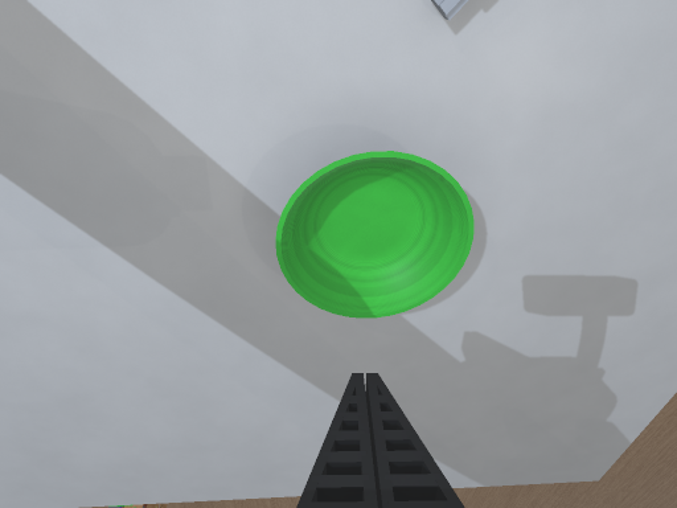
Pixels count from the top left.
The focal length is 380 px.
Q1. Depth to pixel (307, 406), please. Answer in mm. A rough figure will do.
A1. 351 mm

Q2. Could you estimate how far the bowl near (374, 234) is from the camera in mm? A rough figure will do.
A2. 243 mm

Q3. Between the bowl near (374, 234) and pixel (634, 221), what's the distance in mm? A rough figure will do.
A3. 173 mm

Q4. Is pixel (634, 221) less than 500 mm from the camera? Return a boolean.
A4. true

